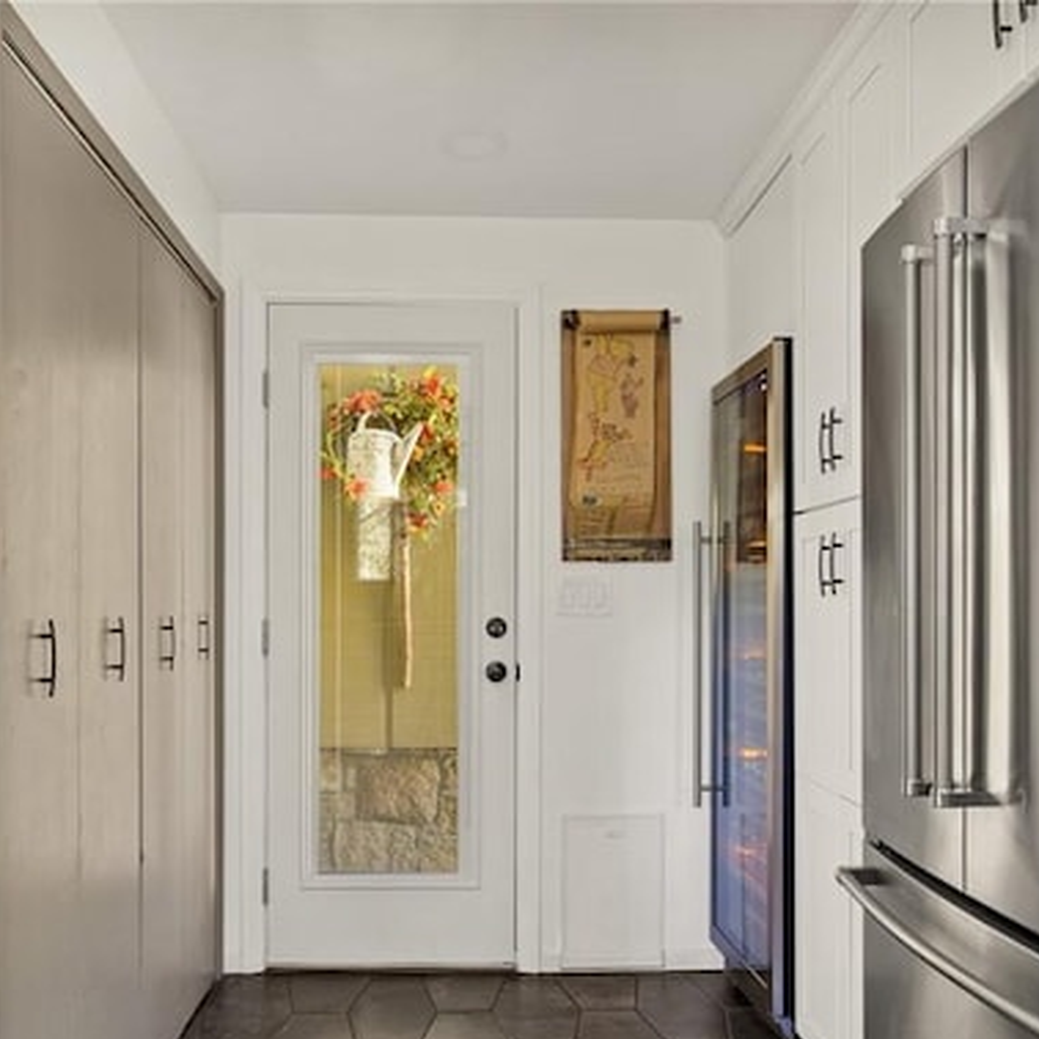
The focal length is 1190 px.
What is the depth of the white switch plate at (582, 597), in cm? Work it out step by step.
Endpoints: (557, 597), (613, 597)
Real size ≈ 18.2 cm
Size in pixels = 613 − 557 = 56 px
Distance from the camera = focal length × real size / size in pixels = 1190 × 18.2 / 56 = 386.8 cm
